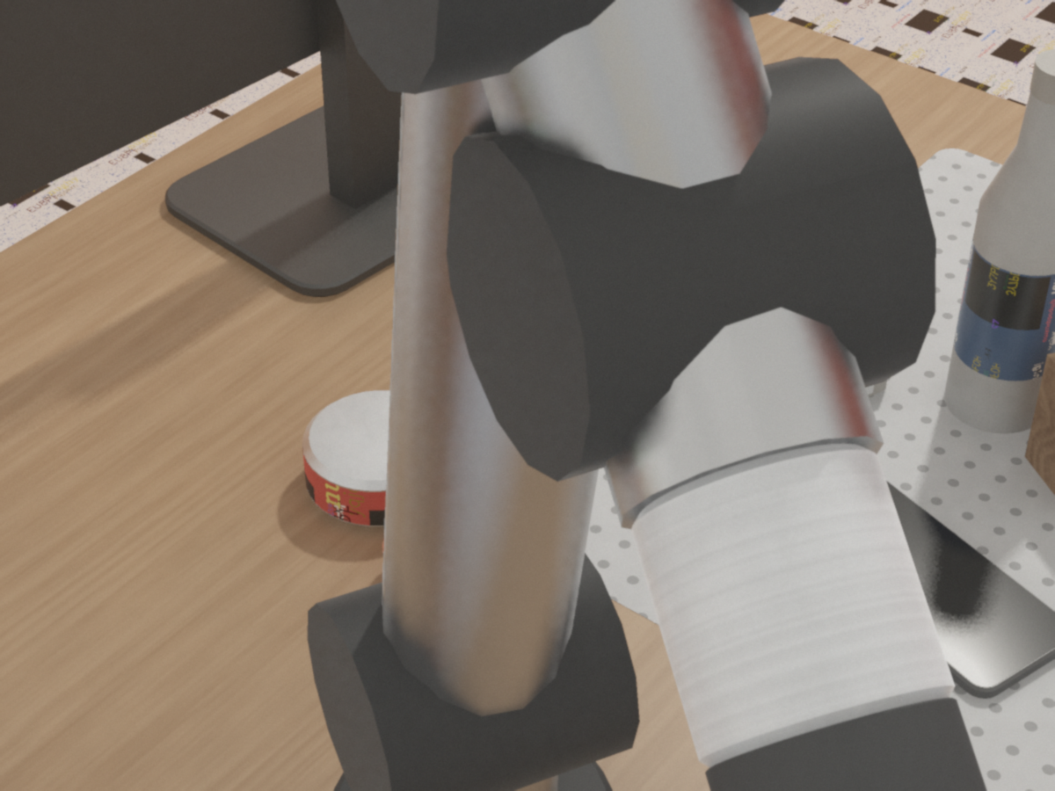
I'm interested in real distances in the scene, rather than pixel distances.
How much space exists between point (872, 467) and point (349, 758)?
0.370m

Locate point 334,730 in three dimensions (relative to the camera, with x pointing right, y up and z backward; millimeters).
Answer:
(-84, -146, -857)

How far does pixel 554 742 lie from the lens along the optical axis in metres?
0.807

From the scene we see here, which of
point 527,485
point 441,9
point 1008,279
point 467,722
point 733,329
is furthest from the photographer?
point 1008,279

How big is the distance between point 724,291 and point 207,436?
66.8 centimetres

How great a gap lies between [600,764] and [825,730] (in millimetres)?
468

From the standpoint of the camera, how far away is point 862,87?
56.4 centimetres

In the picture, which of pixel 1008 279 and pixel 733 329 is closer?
pixel 733 329

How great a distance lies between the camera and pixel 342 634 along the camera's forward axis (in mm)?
792

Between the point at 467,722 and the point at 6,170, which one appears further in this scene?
the point at 6,170

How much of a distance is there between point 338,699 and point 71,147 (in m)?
0.453

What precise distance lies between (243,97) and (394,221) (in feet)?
6.243

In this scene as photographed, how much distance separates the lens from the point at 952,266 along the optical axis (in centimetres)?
128.7

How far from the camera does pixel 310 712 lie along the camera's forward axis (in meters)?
0.990

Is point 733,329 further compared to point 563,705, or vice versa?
point 563,705

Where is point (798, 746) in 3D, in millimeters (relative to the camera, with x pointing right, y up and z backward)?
(70, -91, -510)

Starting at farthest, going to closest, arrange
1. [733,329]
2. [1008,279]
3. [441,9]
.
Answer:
[1008,279], [733,329], [441,9]

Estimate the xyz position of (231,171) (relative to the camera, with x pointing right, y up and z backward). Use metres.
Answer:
(-0.203, 0.153, -1.350)

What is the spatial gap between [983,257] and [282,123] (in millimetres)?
549

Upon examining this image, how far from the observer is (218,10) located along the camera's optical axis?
3.872 feet

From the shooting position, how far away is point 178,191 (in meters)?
1.332

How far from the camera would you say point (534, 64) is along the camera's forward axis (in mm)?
526

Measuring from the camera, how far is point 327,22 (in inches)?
48.77
